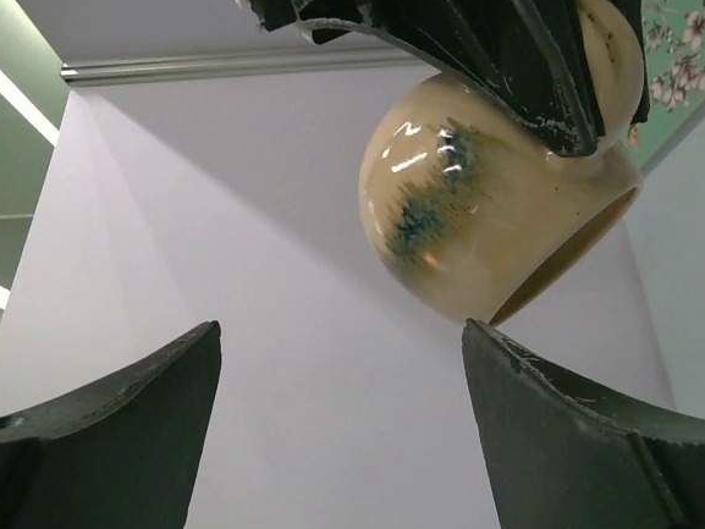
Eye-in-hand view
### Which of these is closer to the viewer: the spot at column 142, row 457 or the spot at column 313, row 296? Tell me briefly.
Should be the spot at column 142, row 457.

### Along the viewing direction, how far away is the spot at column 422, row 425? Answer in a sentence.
The camera is 24.0 inches from the spot at column 422, row 425.

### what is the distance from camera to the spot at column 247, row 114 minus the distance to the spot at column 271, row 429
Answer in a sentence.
It's 8.7 inches deeper.

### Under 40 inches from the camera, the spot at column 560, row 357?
yes

